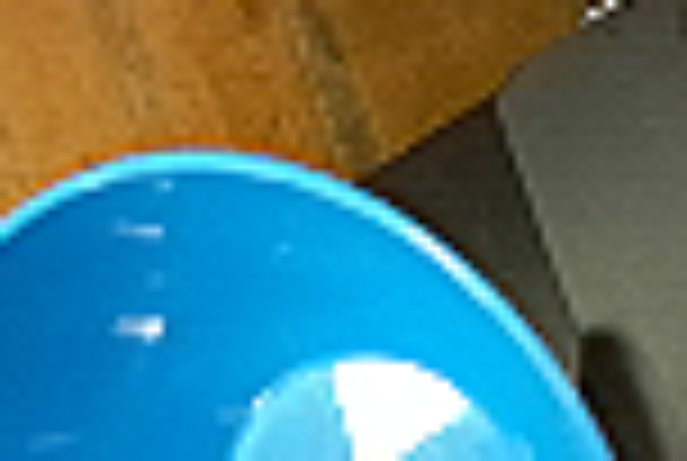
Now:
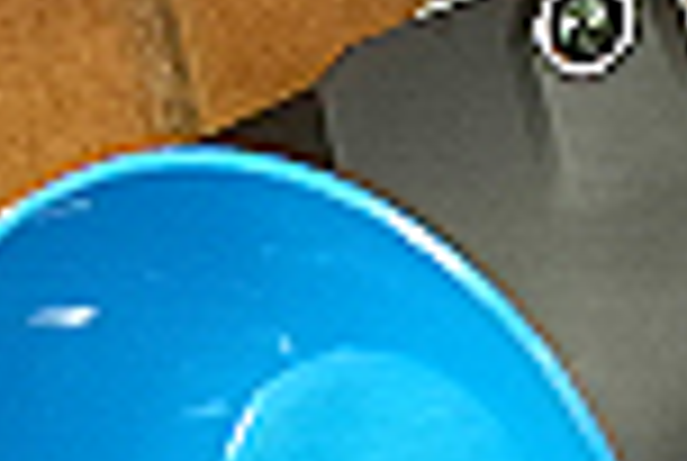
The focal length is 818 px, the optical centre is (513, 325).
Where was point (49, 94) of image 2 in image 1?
hidden
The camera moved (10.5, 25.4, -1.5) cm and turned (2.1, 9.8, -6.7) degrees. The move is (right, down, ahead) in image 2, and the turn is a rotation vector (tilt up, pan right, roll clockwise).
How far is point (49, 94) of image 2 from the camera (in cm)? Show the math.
Match in image 1: hidden, so can't triangulate
Estimated depth ≈ 94.4 cm
